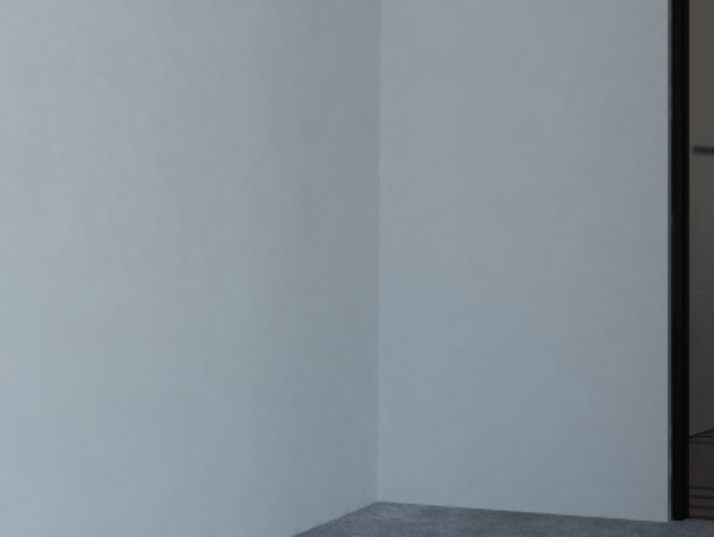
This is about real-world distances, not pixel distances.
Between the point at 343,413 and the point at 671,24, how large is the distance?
1241 mm

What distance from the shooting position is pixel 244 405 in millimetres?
3216

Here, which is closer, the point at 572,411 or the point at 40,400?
the point at 40,400

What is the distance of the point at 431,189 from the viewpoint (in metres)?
3.71

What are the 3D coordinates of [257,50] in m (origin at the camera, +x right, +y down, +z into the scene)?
(-0.21, -0.48, 3.23)

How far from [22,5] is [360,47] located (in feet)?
4.11

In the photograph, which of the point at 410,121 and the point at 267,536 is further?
the point at 410,121

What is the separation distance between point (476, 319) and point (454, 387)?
182mm

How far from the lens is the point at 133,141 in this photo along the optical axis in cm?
284

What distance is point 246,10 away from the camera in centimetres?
318

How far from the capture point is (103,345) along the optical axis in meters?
2.78

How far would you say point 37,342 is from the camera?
261 centimetres

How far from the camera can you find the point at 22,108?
2.56 metres

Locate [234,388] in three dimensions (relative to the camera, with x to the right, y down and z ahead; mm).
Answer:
(-253, 252, 3179)

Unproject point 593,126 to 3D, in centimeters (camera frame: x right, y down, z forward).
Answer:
(58, -34, 351)

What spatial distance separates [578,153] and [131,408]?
50.7 inches

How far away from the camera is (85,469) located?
2.74m

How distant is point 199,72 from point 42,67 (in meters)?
0.48

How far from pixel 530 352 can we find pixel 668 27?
87cm

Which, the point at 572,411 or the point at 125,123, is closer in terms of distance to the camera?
the point at 125,123

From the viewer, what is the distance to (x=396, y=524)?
3.51 metres

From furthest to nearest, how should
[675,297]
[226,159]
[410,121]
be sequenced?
[410,121] → [675,297] → [226,159]

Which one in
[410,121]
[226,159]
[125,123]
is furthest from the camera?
[410,121]
